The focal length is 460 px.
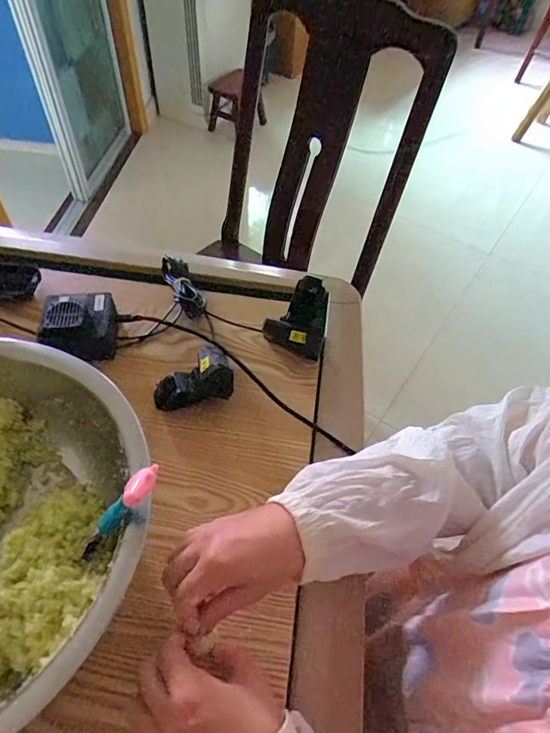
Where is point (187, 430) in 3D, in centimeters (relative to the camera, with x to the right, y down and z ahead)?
(-9.4, 6.9, 50.0)

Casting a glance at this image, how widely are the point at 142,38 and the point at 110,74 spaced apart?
0.370m

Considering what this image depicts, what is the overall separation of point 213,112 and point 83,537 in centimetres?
249.1

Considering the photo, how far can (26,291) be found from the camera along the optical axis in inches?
24.06

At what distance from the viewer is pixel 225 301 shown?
62.6 cm

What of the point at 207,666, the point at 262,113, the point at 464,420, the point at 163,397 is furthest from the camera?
the point at 262,113

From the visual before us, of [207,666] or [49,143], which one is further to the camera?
[49,143]

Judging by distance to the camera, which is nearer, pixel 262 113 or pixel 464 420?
pixel 464 420

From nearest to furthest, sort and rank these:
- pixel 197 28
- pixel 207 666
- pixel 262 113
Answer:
pixel 207 666, pixel 197 28, pixel 262 113

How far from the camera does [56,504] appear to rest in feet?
1.345

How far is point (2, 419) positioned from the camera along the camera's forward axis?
17.81 inches

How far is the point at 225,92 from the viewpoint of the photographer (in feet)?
7.622

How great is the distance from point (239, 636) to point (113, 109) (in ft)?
7.965

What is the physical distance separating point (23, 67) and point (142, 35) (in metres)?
0.650

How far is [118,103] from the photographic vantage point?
7.341 ft

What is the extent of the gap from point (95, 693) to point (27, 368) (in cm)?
28.8

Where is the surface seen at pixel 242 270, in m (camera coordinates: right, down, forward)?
(-0.048, -0.139, 0.673)

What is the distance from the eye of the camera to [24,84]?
2.052m

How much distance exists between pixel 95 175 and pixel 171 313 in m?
1.868

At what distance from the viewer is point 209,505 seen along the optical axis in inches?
17.81

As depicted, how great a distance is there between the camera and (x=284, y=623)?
0.395 metres

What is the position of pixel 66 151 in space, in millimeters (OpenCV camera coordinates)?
(-893, -920, 1986)

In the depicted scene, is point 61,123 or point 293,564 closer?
point 293,564
